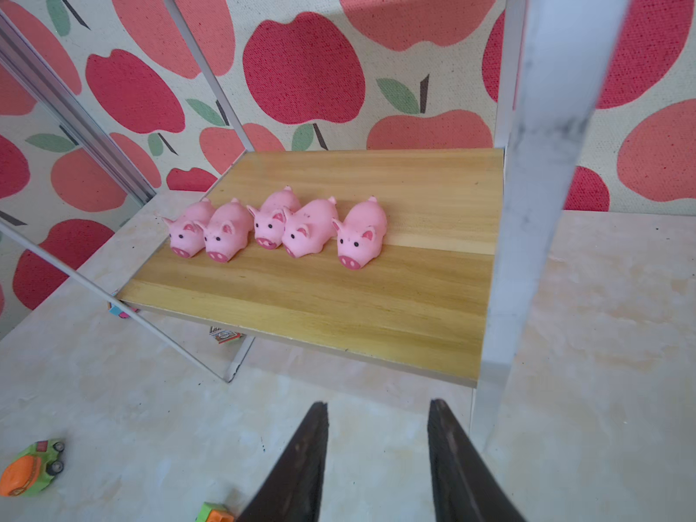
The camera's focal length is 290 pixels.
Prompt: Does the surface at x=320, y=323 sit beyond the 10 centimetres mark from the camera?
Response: yes

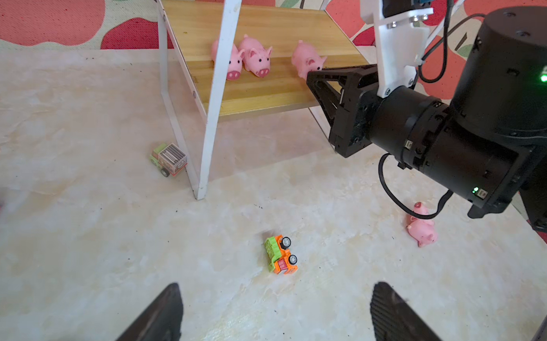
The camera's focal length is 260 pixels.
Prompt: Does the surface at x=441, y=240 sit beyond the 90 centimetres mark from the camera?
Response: no

